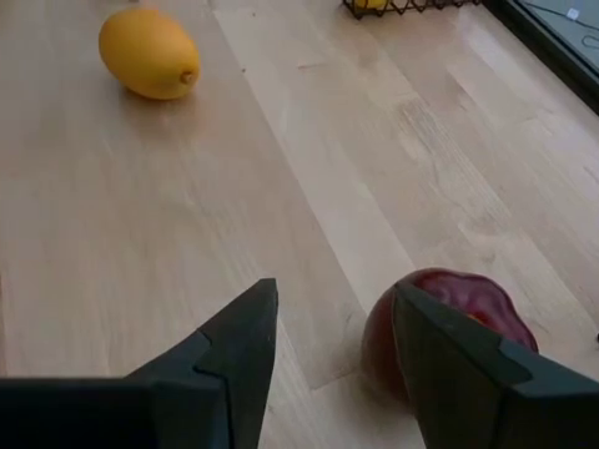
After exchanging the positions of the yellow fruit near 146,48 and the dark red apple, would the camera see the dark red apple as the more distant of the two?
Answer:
yes
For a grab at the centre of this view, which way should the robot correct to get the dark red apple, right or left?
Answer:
right
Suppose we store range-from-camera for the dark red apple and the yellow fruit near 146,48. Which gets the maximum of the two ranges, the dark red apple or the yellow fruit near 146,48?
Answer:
the yellow fruit
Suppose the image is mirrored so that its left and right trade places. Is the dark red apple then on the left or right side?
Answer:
left
